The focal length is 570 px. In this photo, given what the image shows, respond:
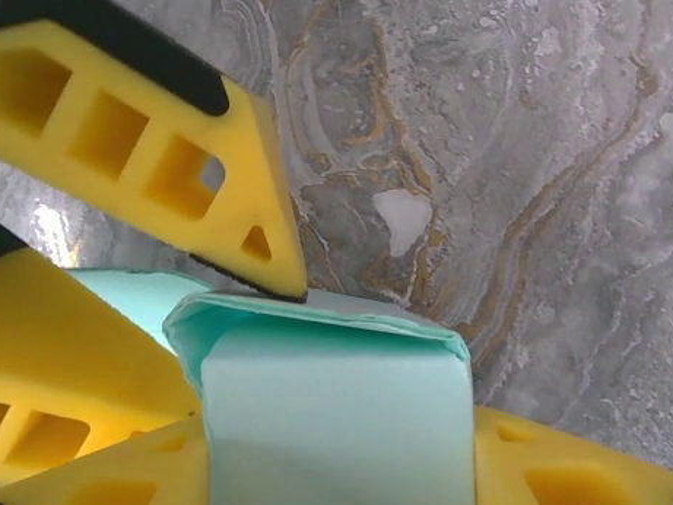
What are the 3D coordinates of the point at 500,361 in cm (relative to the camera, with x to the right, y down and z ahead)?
(5.1, 3.4, 18.1)

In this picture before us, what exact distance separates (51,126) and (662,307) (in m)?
0.177

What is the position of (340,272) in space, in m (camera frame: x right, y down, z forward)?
(0.001, 0.006, 0.186)

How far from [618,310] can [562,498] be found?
0.121 metres

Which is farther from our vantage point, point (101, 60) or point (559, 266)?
point (559, 266)

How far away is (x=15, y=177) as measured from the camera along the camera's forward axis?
197mm

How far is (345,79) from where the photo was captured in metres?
0.190

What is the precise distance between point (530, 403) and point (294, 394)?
0.403 ft

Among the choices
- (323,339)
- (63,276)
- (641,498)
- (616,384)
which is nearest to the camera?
(641,498)

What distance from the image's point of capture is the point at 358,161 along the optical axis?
0.617ft

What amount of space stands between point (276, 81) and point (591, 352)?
13.5 cm

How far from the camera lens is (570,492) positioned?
0.243ft

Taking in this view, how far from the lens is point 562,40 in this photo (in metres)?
0.186

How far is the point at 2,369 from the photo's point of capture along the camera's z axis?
0.088m

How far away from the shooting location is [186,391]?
4.33 inches

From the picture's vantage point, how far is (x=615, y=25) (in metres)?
0.185

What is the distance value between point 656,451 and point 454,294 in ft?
0.251

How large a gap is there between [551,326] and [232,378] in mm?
130

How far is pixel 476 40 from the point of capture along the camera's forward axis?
188mm

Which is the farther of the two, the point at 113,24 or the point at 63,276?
the point at 63,276

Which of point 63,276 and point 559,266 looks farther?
point 559,266

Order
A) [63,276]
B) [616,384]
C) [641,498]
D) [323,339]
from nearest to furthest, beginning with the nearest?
1. [641,498]
2. [323,339]
3. [63,276]
4. [616,384]

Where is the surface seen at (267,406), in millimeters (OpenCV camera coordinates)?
(-9, 21, 80)
